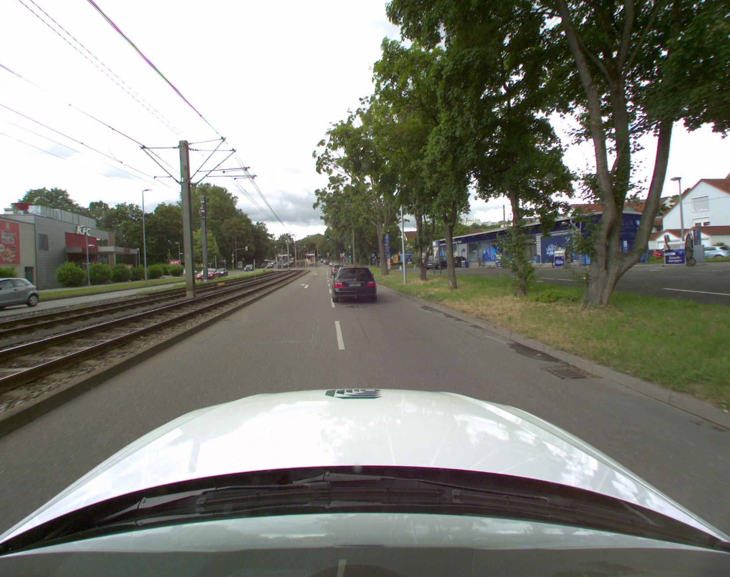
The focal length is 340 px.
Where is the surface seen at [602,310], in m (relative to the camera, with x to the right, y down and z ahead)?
(4.64, 0.41, 6.91)

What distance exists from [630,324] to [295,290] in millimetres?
16427

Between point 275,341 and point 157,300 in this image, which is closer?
point 275,341

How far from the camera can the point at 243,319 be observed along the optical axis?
370 inches

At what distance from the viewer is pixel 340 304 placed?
503 inches

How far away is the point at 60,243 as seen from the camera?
3750 centimetres

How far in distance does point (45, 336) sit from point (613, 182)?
1242cm

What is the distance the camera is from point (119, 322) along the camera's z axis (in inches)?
340

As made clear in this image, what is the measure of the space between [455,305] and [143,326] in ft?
28.6

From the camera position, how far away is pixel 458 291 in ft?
43.3

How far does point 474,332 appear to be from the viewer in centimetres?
745

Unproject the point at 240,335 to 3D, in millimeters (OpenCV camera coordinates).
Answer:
(-2612, 955, 7002)

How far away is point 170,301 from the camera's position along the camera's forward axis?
603 inches

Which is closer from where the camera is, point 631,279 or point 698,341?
point 698,341

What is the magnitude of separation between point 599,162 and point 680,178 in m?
19.0

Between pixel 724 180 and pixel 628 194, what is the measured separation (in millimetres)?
57401

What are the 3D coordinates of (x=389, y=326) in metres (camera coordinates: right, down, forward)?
(0.57, 0.89, 8.22)

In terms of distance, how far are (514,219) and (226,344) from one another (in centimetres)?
849

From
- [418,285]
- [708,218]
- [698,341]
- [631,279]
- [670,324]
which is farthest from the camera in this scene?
[708,218]

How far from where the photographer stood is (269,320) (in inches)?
364

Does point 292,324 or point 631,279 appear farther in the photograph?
point 631,279

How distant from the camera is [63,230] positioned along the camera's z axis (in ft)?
125

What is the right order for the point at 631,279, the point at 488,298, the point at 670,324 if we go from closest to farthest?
the point at 670,324, the point at 488,298, the point at 631,279
